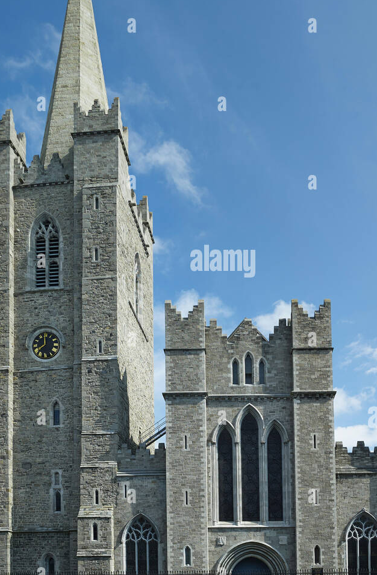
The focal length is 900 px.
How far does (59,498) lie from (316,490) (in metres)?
12.4

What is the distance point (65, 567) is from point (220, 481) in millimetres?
8366

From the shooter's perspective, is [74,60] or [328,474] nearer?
[328,474]

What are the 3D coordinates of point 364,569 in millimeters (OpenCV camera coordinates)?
(7840, 12551, 39637)

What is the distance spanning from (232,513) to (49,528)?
348 inches

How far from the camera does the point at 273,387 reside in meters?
41.8

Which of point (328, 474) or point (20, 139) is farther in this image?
point (20, 139)

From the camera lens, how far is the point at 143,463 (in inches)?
1646

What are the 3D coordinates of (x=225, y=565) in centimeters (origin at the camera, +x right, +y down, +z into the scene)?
(165, 1240, 4000)

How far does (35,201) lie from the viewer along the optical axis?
47.2 metres

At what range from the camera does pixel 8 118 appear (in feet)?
157

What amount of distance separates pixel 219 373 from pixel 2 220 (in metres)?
14.2

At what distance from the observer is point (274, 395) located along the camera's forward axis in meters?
41.5

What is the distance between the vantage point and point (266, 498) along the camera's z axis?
40.8 meters

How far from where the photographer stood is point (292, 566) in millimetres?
39698

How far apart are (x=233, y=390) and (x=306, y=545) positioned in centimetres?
761

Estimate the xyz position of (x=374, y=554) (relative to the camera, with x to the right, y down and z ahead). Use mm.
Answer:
(8399, 12029, 40117)

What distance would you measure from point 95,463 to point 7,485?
4.78 m

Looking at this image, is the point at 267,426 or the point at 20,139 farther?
the point at 20,139

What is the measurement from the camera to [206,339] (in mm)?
42242

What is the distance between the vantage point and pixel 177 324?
41764 mm
